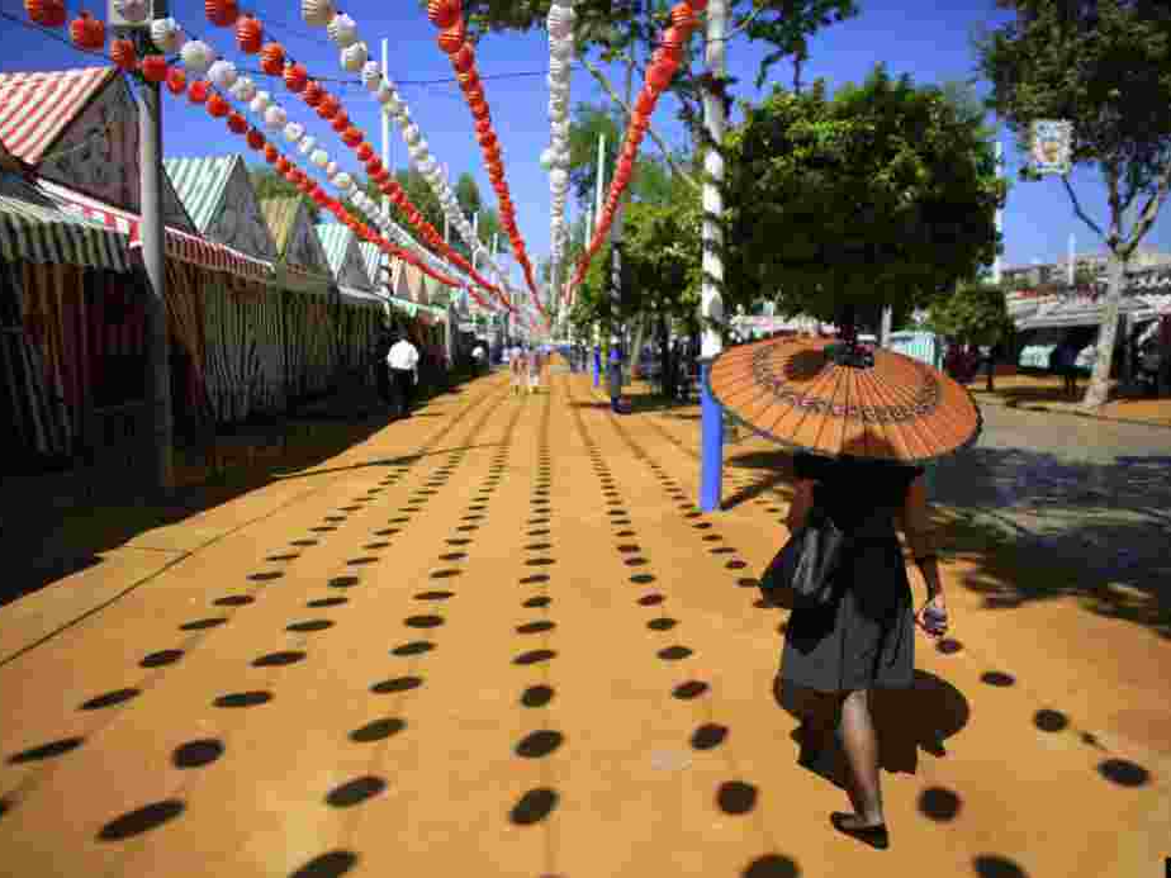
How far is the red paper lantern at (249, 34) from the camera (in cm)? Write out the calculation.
Edge pixels: (249, 14), (249, 53)
Real size ≈ 31.7 cm
Size in pixels = 53 - 14 = 39 px
Focal length ≈ 770 px
Distance = focal length × real size / size in pixels = 770 × 31.7 / 39 = 625.9 cm
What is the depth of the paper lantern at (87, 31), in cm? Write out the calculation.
Edge pixels: (87, 11), (87, 51)
Real size ≈ 32.6 cm
Size in pixels = 51 - 11 = 40 px
Distance = focal length × real size / size in pixels = 770 × 32.6 / 40 = 627.5 cm
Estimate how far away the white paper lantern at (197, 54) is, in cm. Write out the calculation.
Edge pixels: (180, 56), (215, 56)
Real size ≈ 30.4 cm
Size in pixels = 215 - 180 = 35 px
Distance = focal length × real size / size in pixels = 770 × 30.4 / 35 = 668.8 cm
